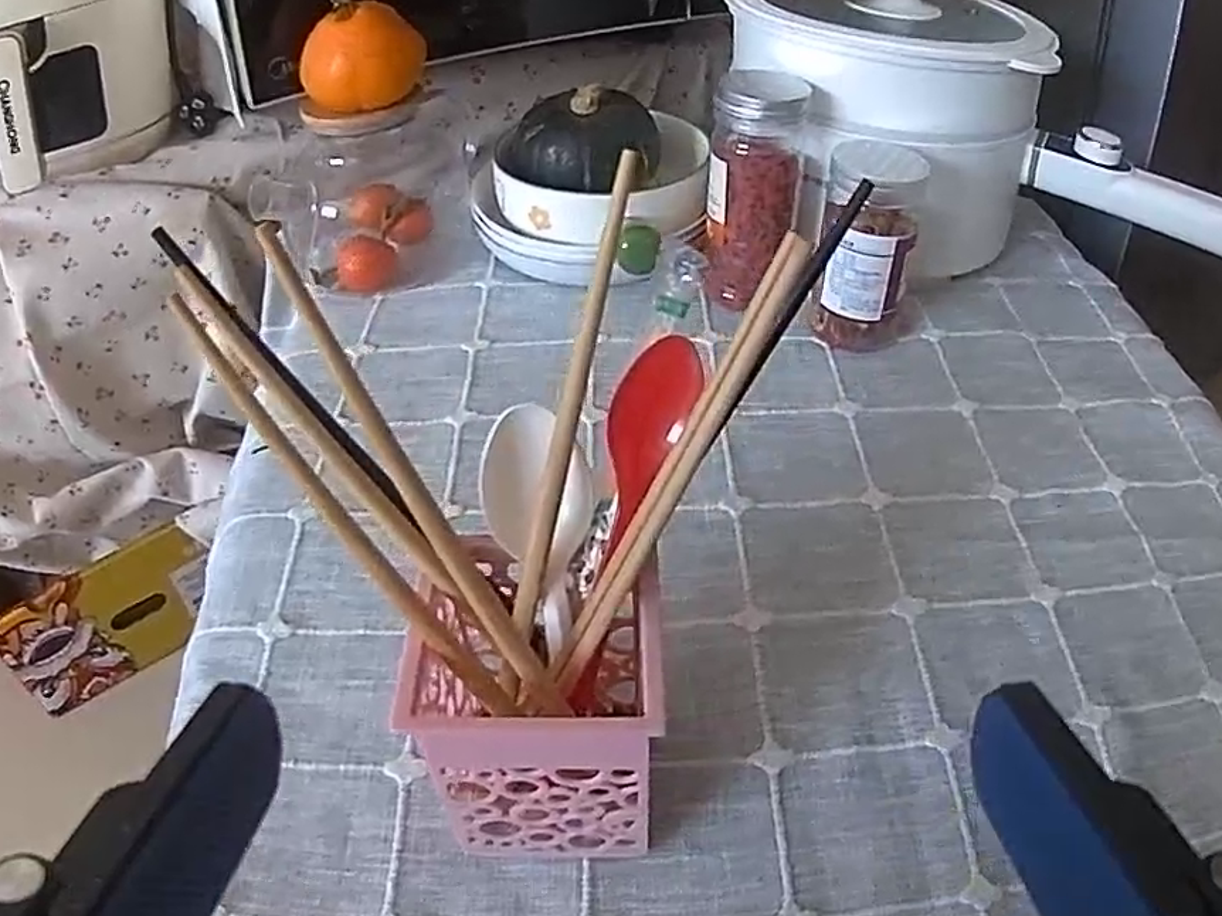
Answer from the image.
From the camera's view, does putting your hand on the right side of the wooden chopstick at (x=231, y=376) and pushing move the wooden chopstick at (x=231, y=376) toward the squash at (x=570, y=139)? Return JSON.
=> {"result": "no"}
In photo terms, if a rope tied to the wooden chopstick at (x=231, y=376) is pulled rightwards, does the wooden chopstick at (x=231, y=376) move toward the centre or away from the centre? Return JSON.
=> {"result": "toward the centre"}
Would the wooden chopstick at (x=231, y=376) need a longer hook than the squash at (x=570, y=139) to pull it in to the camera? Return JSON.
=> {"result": "no"}
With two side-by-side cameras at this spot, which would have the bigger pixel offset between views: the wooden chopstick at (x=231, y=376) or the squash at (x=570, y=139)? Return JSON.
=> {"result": "the wooden chopstick"}
